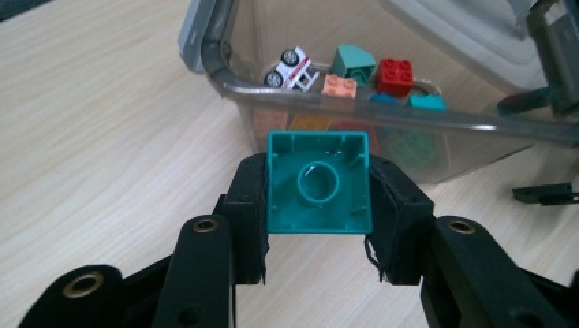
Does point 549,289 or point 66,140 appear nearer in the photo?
point 549,289

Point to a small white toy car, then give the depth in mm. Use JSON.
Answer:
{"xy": [290, 66], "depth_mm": 267}

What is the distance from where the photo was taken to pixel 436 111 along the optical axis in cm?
16.0

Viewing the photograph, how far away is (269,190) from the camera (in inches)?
3.83

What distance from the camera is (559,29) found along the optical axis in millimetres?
206

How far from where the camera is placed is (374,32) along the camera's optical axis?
356mm

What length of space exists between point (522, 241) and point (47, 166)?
1.428 feet

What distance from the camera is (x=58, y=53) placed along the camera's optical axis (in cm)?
31.5

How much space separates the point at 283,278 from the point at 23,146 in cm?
26.4

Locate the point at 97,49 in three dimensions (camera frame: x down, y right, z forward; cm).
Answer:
(-12.5, -20.9, 32.0)

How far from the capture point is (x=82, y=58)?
31.4 centimetres

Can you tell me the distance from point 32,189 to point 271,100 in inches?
9.58

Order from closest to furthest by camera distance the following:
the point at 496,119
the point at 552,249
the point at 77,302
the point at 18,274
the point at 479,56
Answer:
the point at 77,302 < the point at 496,119 < the point at 18,274 < the point at 552,249 < the point at 479,56

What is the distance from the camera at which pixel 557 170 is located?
0.30m

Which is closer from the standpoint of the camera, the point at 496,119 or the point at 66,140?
the point at 496,119

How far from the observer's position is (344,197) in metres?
0.10

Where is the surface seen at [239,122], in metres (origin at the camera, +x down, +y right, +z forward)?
(-0.042, -0.049, 0.295)

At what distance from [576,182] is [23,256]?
504 millimetres
